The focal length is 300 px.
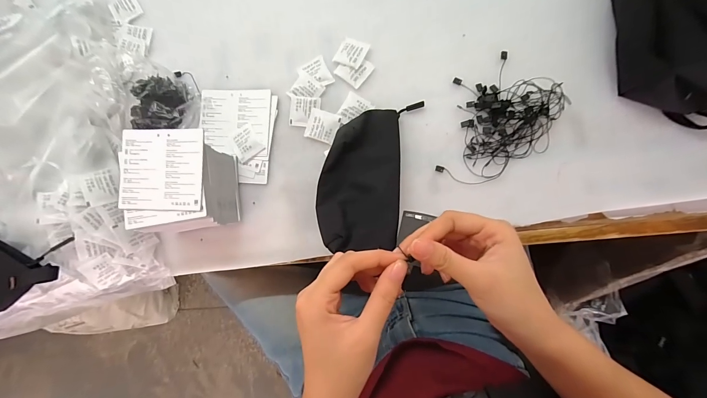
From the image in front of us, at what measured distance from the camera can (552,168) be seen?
371 millimetres

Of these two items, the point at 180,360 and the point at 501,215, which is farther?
the point at 180,360

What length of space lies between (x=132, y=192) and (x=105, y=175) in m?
0.089

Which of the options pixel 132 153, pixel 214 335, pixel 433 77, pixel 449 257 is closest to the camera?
pixel 449 257

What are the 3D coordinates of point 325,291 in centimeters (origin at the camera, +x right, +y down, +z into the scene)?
(-2.0, 6.6, 21.8)

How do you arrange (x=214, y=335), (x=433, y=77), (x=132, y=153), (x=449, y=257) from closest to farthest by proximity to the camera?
(x=449, y=257) → (x=132, y=153) → (x=433, y=77) → (x=214, y=335)

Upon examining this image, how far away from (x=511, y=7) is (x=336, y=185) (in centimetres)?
33.1

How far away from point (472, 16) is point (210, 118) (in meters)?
0.383

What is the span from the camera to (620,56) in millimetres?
356

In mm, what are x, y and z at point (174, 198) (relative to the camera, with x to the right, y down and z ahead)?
(-201, -1, 341)

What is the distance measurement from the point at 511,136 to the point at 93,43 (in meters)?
0.593

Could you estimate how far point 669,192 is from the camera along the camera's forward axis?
35.6 centimetres

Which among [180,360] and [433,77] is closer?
[433,77]

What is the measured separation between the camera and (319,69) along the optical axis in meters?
0.414

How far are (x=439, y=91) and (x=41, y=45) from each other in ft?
1.778

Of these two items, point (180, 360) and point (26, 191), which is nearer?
point (26, 191)

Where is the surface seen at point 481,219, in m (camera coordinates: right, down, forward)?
(0.099, 0.016, 0.236)

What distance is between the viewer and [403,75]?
406 millimetres

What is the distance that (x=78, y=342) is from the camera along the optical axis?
119.7 cm

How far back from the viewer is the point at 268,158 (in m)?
0.414

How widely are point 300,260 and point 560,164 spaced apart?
0.347m

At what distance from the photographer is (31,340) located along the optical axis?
1253 millimetres

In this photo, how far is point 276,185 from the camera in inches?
16.25
